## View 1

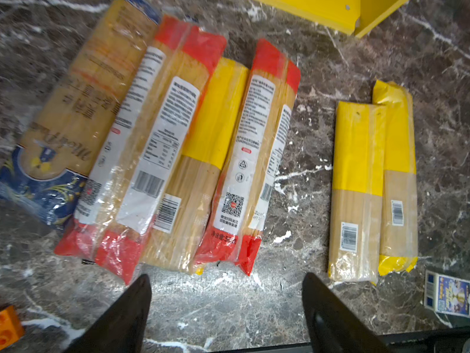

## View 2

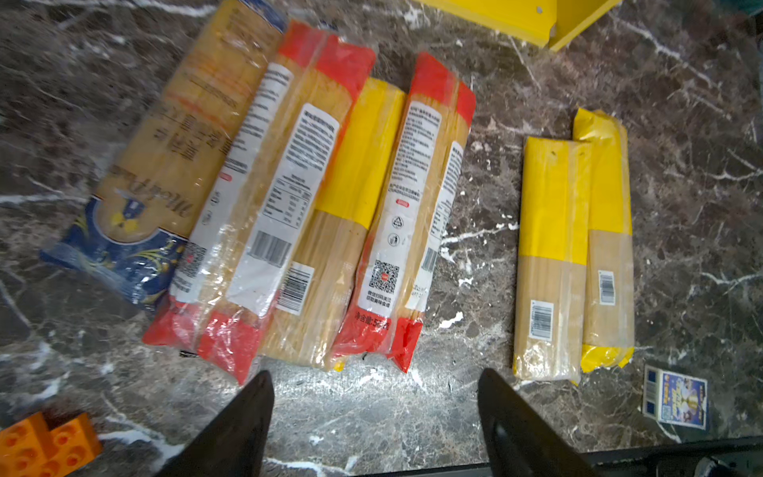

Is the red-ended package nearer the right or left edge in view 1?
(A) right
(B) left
(B)

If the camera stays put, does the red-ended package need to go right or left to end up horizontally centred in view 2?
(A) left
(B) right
(B)

